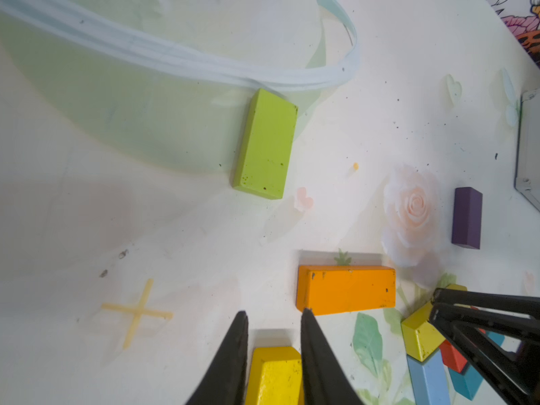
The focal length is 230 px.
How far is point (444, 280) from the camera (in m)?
0.242
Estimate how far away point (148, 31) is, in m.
0.129
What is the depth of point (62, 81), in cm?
11.0
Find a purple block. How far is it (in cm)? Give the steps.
Location: (467, 216)
Endpoints: (465, 247), (469, 186)
Size in pixels = √((469 − 465)² + (247 − 186)²) = 61 px
Real size ≈ 6.3 cm
Depth = focal length × real size ÷ size in pixels = 230 × 6.3 ÷ 61 = 23.8 cm
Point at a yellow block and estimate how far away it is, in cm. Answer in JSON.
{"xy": [275, 372], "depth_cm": 13.6}
